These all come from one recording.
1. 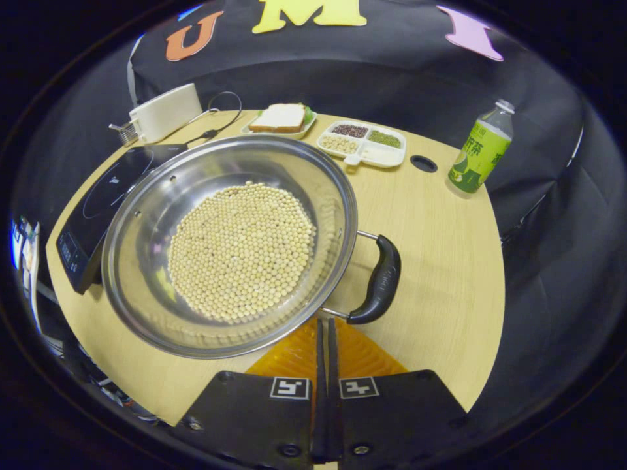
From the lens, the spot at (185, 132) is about forty-seven centimetres away.
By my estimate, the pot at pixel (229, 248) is twenty-one centimetres from the camera.
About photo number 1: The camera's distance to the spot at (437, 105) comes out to forty-one centimetres.
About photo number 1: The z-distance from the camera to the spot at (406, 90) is forty-one centimetres.
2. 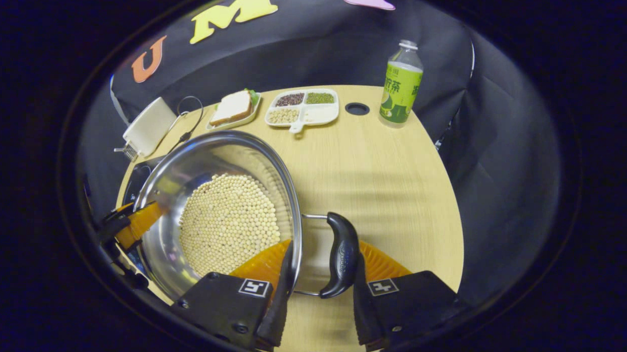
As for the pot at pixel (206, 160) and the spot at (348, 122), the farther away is the spot at (348, 122).
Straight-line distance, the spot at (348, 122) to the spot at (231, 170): twenty-four centimetres.
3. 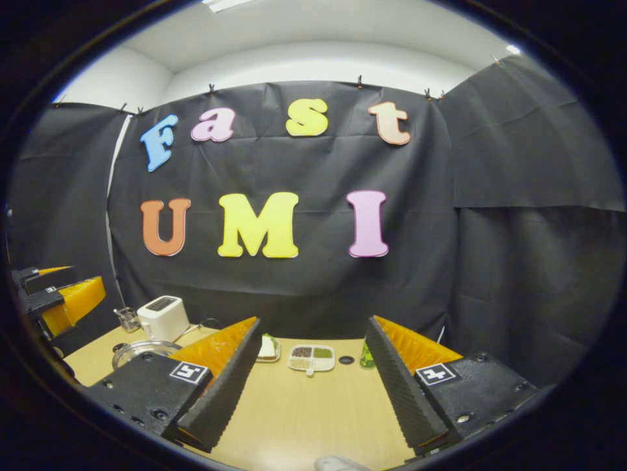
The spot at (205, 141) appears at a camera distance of eighty-nine centimetres.
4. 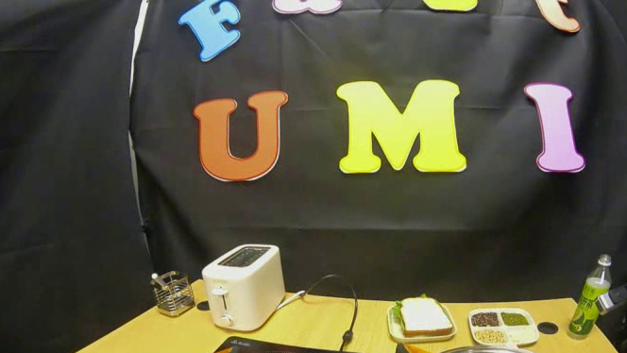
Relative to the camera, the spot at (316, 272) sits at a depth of seventy-seven centimetres.
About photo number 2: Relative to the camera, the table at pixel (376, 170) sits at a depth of twenty-four centimetres.
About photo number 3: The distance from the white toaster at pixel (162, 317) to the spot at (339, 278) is seventy-five centimetres.
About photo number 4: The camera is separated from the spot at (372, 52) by seventy-six centimetres.
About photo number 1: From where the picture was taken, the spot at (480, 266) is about twenty-one centimetres away.
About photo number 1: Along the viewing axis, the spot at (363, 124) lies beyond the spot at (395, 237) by seventeen centimetres.
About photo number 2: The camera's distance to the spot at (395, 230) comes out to eighteen centimetres.
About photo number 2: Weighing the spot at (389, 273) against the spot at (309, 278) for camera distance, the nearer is the spot at (389, 273).
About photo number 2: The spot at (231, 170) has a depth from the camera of twenty-two centimetres.
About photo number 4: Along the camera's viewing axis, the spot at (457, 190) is sixty-nine centimetres out.
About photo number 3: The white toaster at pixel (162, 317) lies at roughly fifty-eight centimetres from the camera.
